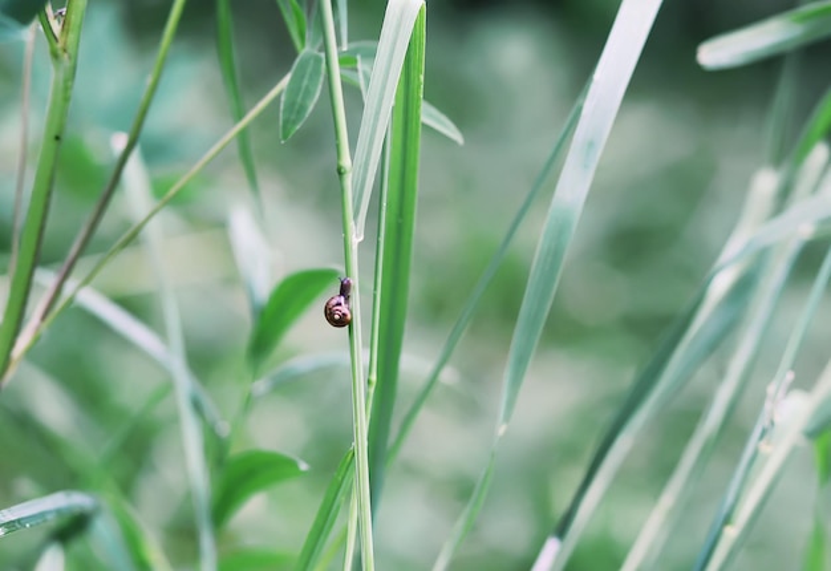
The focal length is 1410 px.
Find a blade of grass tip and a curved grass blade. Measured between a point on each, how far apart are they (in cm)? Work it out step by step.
Blade of grass tip: at (397, 247), depth ≈ 38.7 cm
Curved grass blade: at (485, 282), depth ≈ 42.1 cm
Gap across the image ≈ 2.7 cm
Depth gap = 42.1 − 38.7 = 3.4 cm
Total distance = √(gap across the image² + depth gap²) = √(2.7² + 3.4²) = 4.3 cm
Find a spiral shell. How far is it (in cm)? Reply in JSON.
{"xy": [339, 306], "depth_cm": 34.0}
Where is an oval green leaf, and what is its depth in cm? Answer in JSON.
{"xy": [286, 311], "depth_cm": 49.2}
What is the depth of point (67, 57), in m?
0.383
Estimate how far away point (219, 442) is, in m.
0.533
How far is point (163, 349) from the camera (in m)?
0.538
